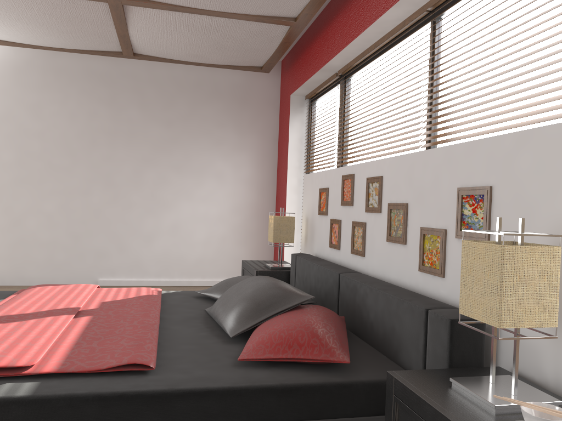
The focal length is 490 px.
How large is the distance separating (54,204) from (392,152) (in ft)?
12.0

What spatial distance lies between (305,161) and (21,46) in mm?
2996

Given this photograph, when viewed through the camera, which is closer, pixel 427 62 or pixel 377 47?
pixel 427 62

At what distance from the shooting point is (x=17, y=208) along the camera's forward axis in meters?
5.00

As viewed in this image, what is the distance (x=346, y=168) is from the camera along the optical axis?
3.16 meters

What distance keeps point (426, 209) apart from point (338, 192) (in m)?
1.15

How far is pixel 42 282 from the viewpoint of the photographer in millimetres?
5064

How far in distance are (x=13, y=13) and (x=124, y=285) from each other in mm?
2777

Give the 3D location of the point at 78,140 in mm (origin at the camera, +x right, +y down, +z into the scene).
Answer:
(-2128, -742, 5120)

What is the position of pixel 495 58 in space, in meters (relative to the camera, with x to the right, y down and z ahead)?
(0.97, -0.68, 2.20)

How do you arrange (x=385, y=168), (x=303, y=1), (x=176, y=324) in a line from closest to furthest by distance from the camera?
(x=176, y=324) < (x=385, y=168) < (x=303, y=1)

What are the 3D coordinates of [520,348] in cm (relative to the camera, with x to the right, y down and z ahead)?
(77, 45, 157)

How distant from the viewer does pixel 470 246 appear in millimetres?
1351

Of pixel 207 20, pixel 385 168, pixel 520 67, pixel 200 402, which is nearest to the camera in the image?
pixel 200 402

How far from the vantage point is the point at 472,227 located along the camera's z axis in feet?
6.00

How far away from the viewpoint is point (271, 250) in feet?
18.4

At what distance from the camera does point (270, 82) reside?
558 cm

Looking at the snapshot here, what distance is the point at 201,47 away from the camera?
4367 mm

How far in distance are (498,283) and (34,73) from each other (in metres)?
5.14

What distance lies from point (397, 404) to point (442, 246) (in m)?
0.78

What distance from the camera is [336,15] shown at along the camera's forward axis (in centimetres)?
378

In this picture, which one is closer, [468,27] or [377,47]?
[468,27]
